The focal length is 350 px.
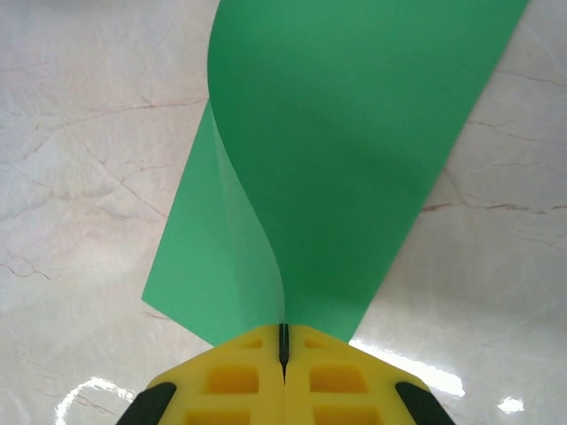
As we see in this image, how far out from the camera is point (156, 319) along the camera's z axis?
0.168 m

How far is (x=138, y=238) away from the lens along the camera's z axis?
0.551ft

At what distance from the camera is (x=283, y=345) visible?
0.254ft

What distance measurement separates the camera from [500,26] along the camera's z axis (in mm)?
110

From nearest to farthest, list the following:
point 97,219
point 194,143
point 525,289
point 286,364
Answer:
point 286,364 < point 525,289 < point 194,143 < point 97,219

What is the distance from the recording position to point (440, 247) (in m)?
0.121

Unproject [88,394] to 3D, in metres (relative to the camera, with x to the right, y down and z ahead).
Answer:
(-0.105, 0.099, 0.189)

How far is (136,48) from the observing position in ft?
0.521

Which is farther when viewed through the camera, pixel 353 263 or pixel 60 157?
pixel 60 157

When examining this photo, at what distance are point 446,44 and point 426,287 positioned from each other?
3.29 inches

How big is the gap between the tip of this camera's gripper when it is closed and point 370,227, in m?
0.056

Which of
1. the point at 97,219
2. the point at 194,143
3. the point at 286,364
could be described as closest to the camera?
the point at 286,364

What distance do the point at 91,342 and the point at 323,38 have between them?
0.612ft

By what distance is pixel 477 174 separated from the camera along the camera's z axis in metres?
0.116

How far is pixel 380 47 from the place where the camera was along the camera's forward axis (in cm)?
12.2

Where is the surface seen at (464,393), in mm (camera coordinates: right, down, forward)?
(66, 64, 123)

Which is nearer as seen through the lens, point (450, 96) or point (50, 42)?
point (450, 96)

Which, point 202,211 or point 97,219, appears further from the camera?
point 97,219

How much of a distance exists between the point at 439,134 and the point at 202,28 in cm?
10.5

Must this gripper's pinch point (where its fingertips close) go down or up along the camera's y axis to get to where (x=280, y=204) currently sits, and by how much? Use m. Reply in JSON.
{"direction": "up", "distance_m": 0.039}

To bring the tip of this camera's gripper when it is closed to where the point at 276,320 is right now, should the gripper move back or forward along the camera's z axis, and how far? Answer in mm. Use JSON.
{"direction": "forward", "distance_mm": 51}

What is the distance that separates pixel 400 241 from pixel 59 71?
0.184m

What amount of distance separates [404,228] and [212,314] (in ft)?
0.298

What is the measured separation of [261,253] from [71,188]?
0.112 metres

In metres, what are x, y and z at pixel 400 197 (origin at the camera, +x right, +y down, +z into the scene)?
(0.043, -0.006, 0.124)

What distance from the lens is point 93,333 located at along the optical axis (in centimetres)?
18.4

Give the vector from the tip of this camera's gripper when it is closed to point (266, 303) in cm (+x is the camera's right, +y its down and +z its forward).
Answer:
(-0.7, 0.2, 5.2)
